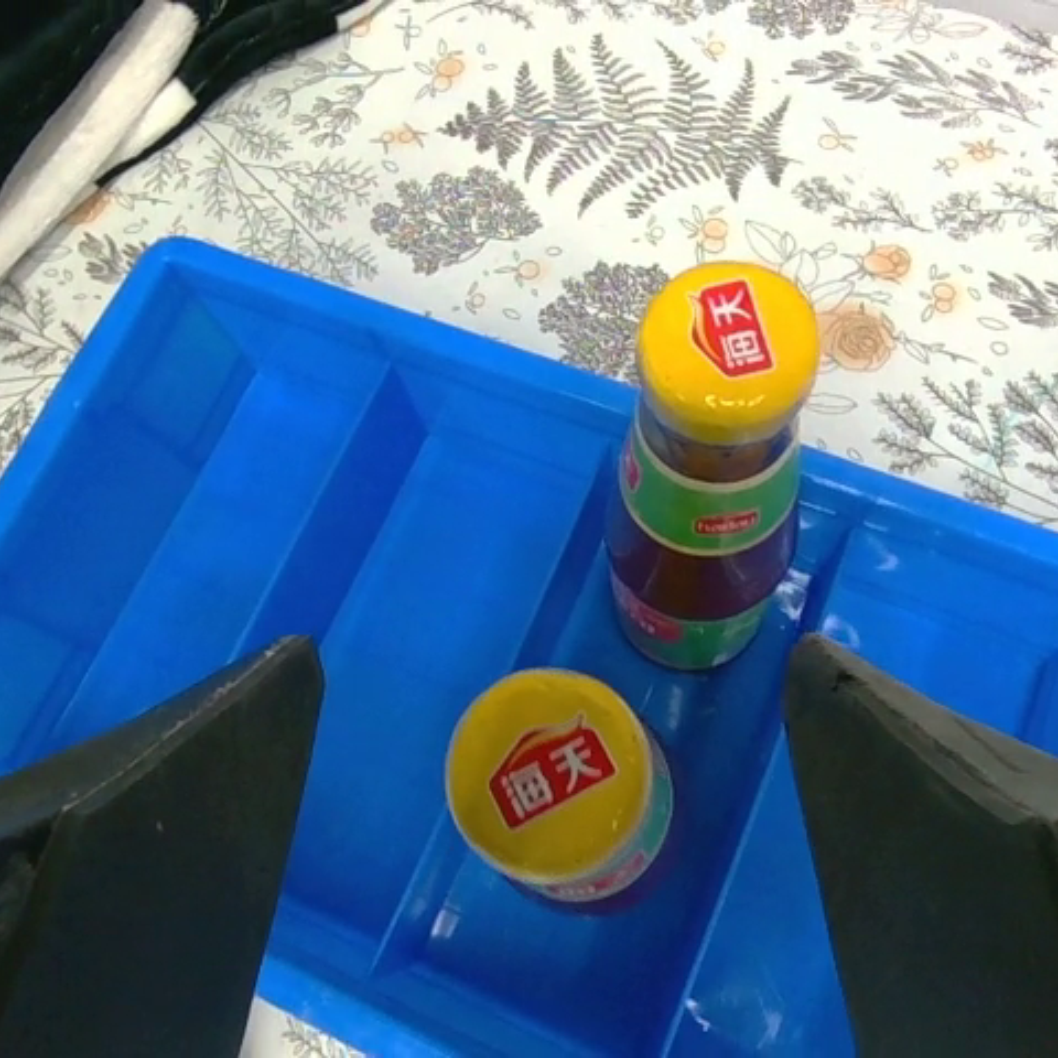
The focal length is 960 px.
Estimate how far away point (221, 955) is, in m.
0.109
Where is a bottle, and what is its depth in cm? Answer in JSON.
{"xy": [702, 523], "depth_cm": 21.0}
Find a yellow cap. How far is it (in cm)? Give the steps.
Position in the image: (726, 329)
Edges: (728, 263), (728, 444)
Apparent span = 444 - 263 = 181 px
Actual span: about 3.3 cm
Depth = focal length * actual span / apparent span = 960 * 3.3 / 181 = 17.5 cm
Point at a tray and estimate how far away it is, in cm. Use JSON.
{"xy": [278, 406], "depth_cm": 39.3}
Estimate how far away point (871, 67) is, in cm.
42.7
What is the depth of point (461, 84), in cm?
44.6
